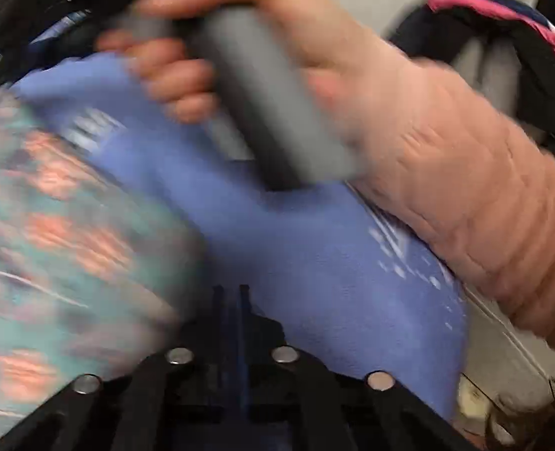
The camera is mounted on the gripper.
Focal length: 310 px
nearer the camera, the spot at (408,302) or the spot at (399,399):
the spot at (399,399)
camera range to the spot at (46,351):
8.2 cm
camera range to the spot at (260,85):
9.1 cm
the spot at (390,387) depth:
6.8 cm
